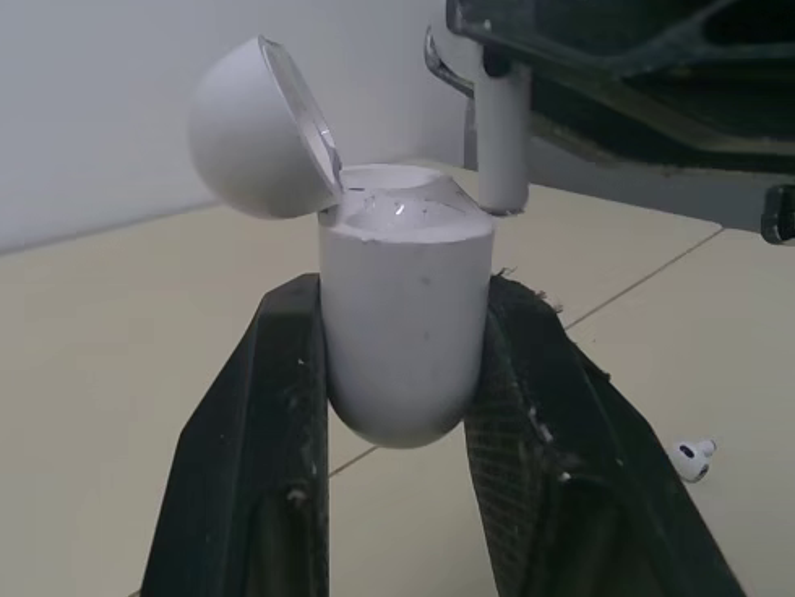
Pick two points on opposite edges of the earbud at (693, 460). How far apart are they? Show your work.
Real span ≈ 1.6 cm
Opposite edges: (692, 444), (695, 483)
Span in pixels = √((695 − 692)² + (483 − 444)²) = 39 px
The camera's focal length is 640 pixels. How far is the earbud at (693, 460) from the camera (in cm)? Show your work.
Depth = focal length × real span ÷ span in pixels = 640 × 1.6 ÷ 39 = 26.3 cm
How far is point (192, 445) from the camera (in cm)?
6.3
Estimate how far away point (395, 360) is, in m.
0.073
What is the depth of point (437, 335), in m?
0.072
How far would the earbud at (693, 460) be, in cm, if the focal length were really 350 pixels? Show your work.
Depth = focal length × real span ÷ span in pixels = 350 × 1.6 ÷ 39 = 14.4 cm
